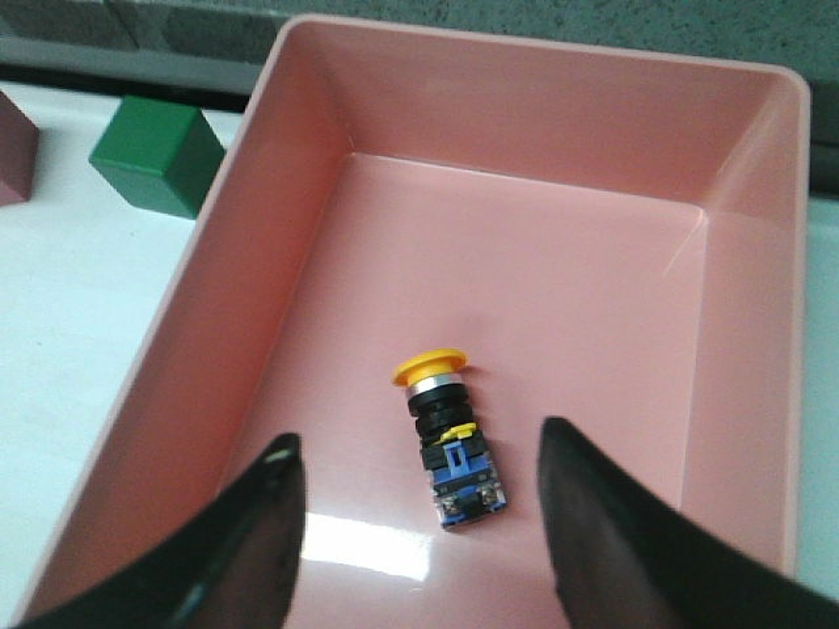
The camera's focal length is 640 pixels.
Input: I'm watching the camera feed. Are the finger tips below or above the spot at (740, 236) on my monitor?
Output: Below.
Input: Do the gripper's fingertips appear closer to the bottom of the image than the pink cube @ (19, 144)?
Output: Yes.
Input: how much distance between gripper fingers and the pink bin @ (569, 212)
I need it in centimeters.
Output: Roughly 27.9 centimeters.
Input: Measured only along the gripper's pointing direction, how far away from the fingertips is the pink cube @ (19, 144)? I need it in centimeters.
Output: Roughly 32.0 centimeters.
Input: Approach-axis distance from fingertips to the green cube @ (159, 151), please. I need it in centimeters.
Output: Roughly 26.5 centimeters.
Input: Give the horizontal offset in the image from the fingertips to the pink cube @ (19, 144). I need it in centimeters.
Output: Left by 25.6 centimeters.
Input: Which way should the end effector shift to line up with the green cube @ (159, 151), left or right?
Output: Left.
